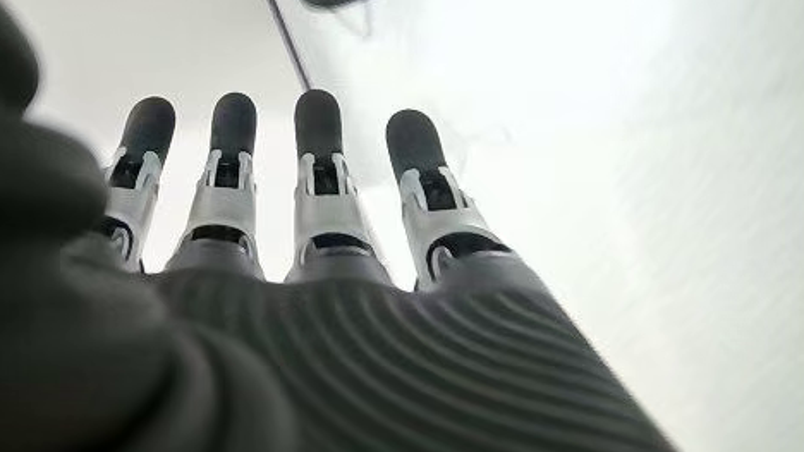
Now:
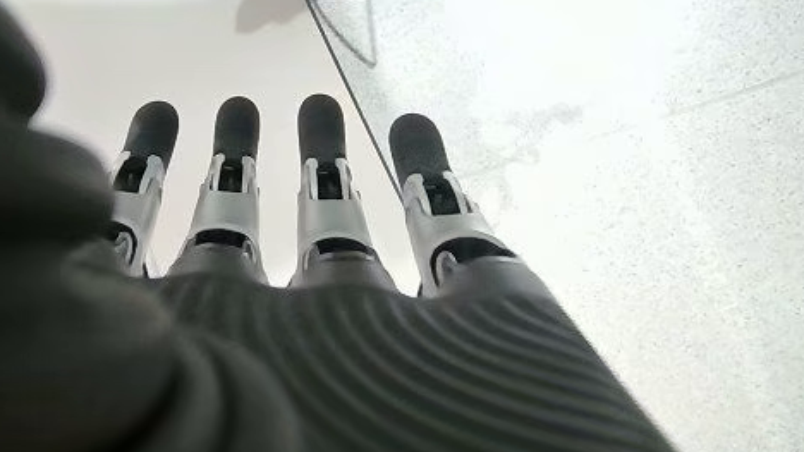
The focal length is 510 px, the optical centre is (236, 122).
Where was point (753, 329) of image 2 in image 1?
[668, 332]
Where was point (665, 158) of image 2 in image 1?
[597, 174]
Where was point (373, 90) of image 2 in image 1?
[339, 97]
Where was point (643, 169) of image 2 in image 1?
[577, 183]
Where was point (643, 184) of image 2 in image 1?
[576, 197]
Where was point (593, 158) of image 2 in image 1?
[533, 171]
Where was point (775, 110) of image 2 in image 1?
[697, 137]
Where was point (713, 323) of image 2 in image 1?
[632, 325]
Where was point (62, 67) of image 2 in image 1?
[46, 91]
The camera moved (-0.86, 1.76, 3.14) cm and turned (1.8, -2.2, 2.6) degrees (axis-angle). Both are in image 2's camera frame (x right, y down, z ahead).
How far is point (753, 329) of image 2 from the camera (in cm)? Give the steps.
Match in image 1: (668, 332)
Lens distortion: too large to triangulate
Depth by eye ≈ 46.4 cm
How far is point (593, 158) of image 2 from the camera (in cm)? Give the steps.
Match in image 1: (533, 171)
Lens distortion: small
Corrected for the turn = (533, 171) rotated by (-1.8, 2.2, -2.6) degrees = (563, 174)
Shift in x = 563 - 593 = -30 px
Pixels from centre = 563 - 236 = 327 px
Depth = (focal length * move right - pixels from centre * move ahead) / shift = (510 * (-0.86) - 327 * 3.14) / (-30) = (-438.6 - 1026.78) / (-30) = -1465.38 / (-30) = 48.8 cm
